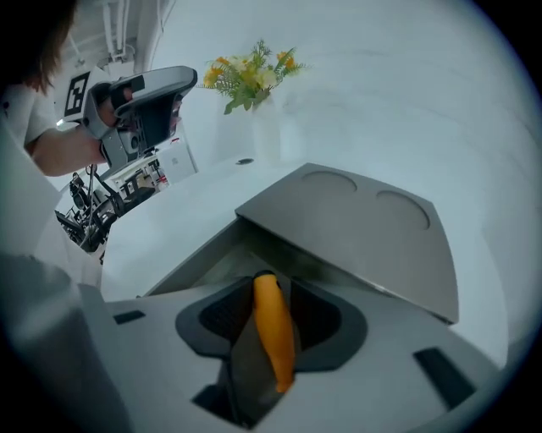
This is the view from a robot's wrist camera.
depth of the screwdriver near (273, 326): 84 mm.
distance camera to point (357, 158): 287 mm.
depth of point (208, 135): 660 mm.
